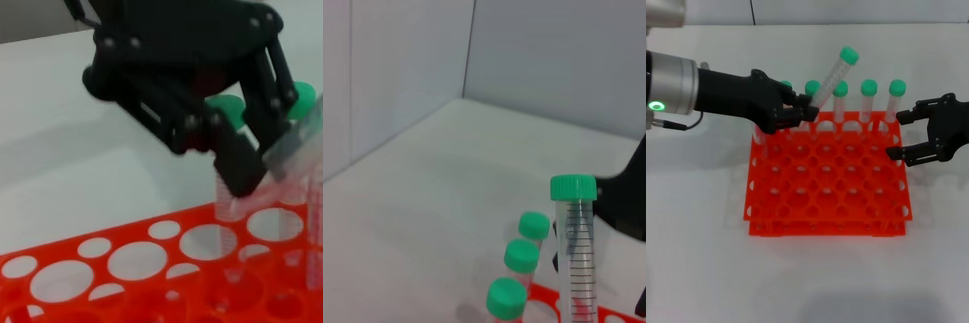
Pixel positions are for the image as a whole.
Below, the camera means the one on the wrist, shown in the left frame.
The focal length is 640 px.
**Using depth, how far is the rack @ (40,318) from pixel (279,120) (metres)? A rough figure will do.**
I'd say 0.14 m.

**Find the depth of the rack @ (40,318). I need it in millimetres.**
Close to 295 mm.

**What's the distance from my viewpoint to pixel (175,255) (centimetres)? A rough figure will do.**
Roughly 32 cm from the viewpoint.

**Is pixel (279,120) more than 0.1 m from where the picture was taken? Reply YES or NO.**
YES

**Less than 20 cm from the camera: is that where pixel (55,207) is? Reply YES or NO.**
NO

